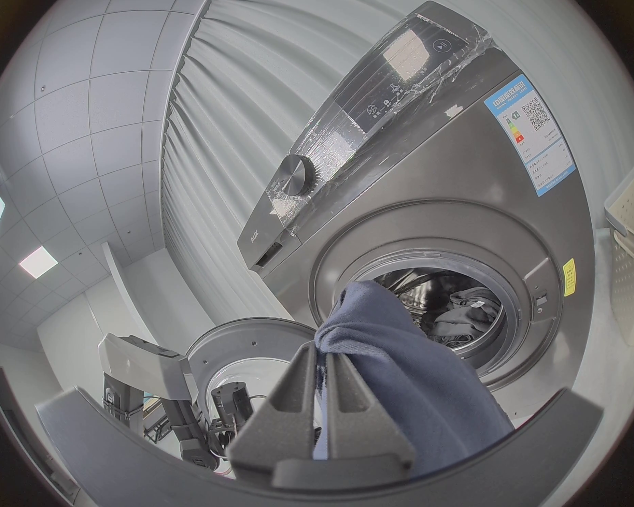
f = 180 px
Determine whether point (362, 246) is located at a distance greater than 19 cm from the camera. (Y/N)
Y.
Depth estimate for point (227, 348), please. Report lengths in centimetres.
About 33.1 cm.
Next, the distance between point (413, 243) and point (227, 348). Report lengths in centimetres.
About 40.5 cm.
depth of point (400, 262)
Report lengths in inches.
About 9.0 in.
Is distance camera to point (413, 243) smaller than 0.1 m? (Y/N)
N.
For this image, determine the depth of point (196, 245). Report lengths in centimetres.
About 198.9 cm.
